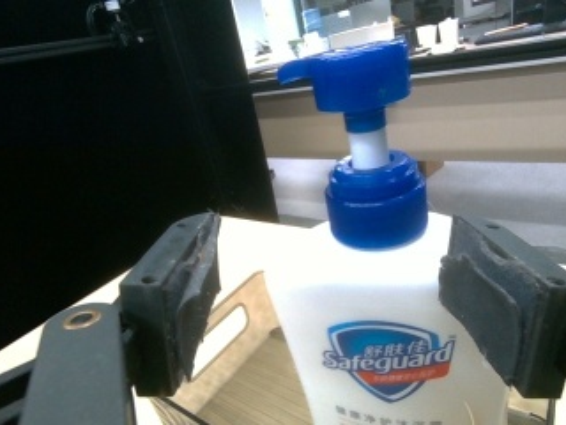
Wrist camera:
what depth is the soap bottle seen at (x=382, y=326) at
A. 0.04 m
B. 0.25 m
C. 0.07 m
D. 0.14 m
D
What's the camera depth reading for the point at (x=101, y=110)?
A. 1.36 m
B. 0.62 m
A
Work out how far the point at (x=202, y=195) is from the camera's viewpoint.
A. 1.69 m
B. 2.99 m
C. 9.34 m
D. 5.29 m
A
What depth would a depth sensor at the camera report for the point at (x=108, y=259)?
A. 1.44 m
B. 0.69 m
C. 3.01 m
A
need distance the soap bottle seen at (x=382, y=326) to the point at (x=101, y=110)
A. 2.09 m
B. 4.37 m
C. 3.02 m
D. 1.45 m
D
